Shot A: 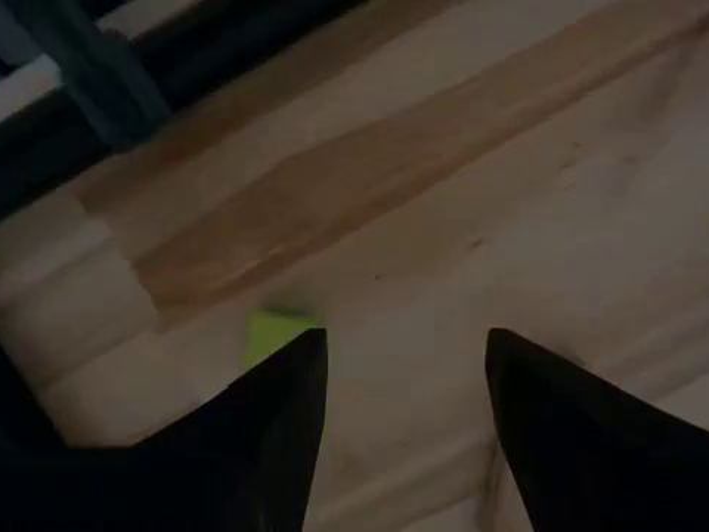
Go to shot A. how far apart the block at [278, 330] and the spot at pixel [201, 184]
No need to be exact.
Approx. 63 mm.
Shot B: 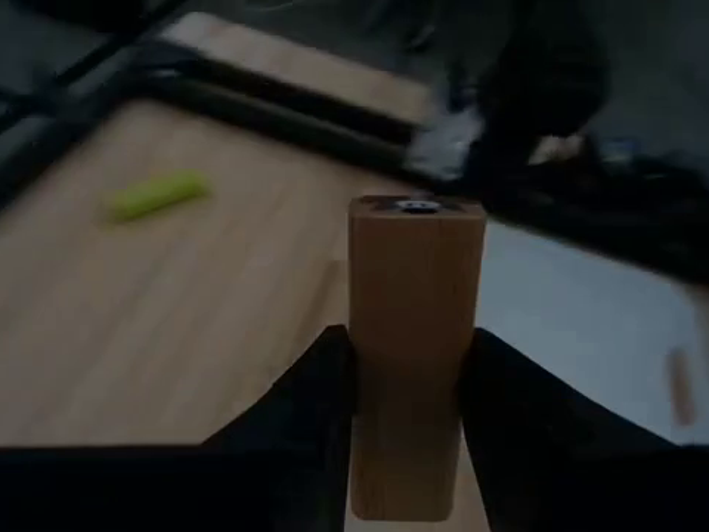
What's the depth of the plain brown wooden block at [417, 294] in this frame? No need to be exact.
Approx. 90 mm.
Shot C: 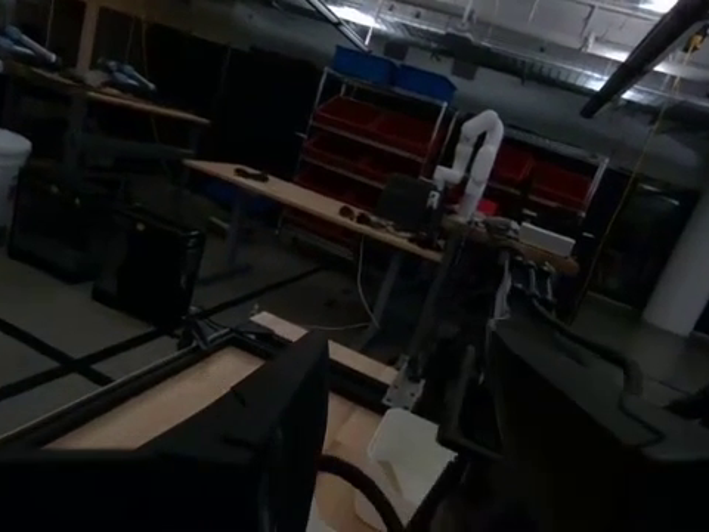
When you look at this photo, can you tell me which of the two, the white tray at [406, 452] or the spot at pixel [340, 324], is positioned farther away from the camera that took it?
The spot at pixel [340, 324].
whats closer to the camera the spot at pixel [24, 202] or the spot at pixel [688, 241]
The spot at pixel [24, 202].
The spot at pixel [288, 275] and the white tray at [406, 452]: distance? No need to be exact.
Approx. 3258 mm.
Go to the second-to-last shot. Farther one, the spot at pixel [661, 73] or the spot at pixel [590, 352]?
The spot at pixel [661, 73].
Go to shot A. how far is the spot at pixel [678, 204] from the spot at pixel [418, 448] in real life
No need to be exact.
Approx. 136 mm.
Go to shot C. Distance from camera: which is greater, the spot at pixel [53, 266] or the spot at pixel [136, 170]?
The spot at pixel [136, 170].
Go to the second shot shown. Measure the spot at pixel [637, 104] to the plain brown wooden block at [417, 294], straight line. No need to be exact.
Approx. 2726 mm.
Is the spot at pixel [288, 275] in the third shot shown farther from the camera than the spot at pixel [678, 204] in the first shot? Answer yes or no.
Yes.
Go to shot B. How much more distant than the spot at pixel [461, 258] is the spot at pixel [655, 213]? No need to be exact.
Approx. 363 mm.
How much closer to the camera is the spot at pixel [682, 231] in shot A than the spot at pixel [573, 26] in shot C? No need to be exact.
3479 mm.
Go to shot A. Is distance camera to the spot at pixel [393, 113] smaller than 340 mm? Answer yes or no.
Yes.
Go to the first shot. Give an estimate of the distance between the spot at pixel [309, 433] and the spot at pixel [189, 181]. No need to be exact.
Approx. 128 mm.
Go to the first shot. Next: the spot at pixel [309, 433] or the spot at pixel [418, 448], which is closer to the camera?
The spot at pixel [309, 433].
